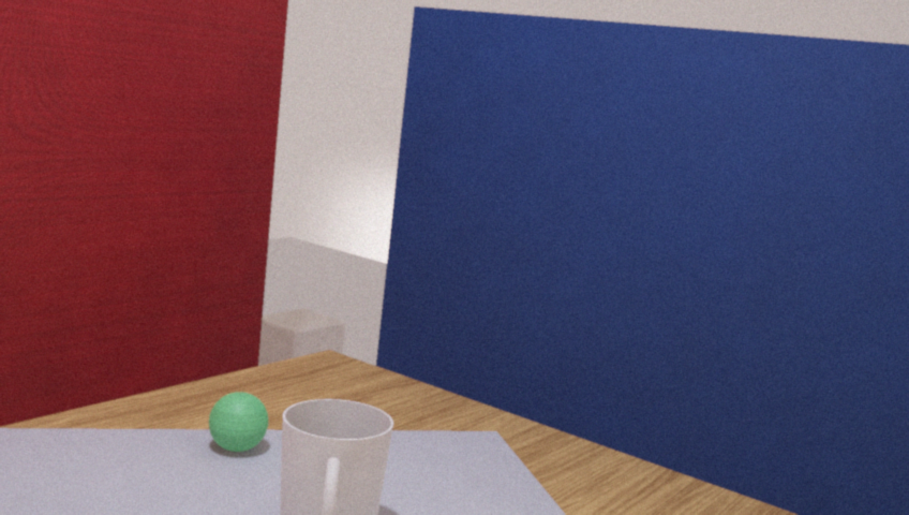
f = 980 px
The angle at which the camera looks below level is 11°.
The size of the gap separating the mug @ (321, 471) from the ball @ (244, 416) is 115 mm.
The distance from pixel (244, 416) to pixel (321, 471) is 195 mm.
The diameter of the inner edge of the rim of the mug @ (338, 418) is 85 mm.
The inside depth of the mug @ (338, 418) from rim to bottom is 97 mm.
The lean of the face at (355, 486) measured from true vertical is 3°.
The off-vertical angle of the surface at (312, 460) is 3°.
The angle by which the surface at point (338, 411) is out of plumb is 2°.
